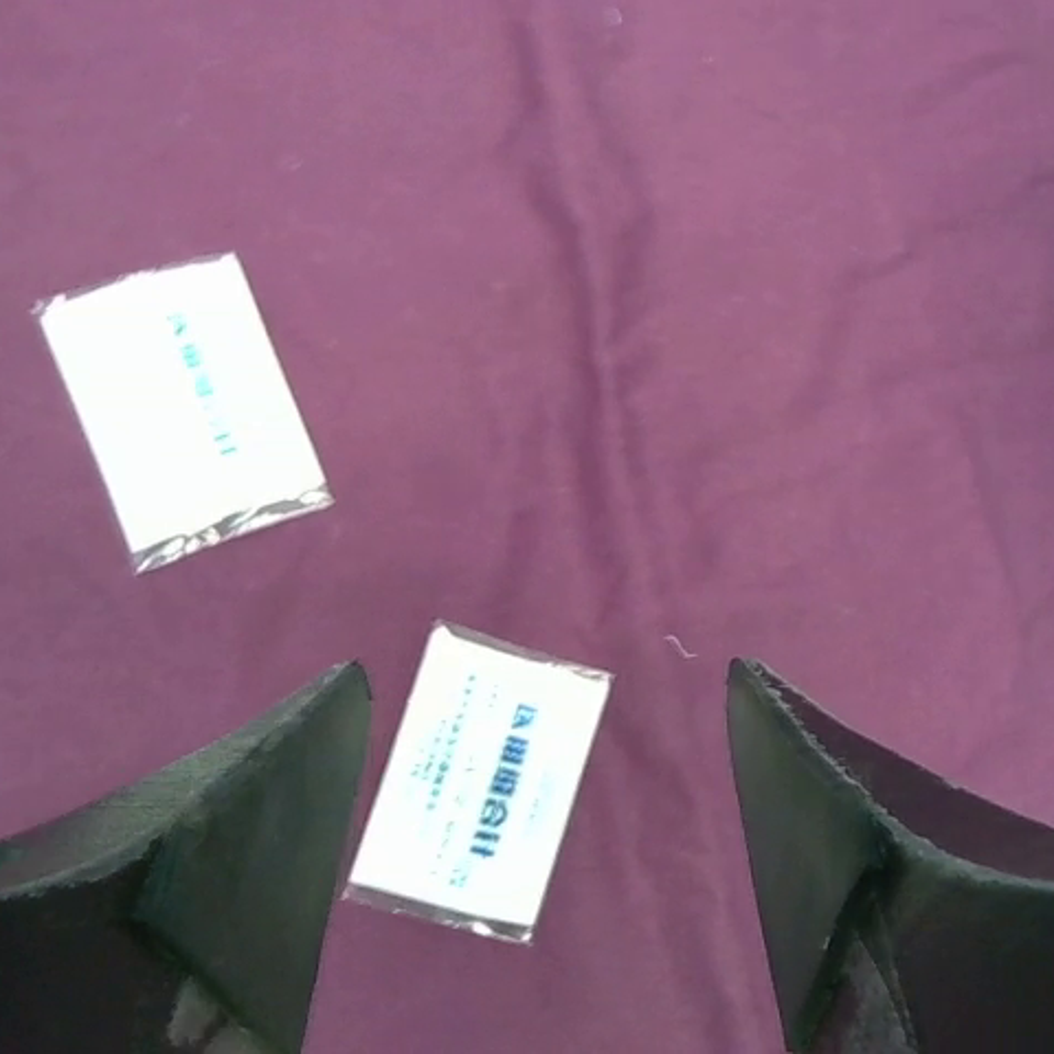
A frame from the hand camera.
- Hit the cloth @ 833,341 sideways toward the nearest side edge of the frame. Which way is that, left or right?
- right
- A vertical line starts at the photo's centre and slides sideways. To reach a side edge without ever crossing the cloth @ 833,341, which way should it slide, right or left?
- left
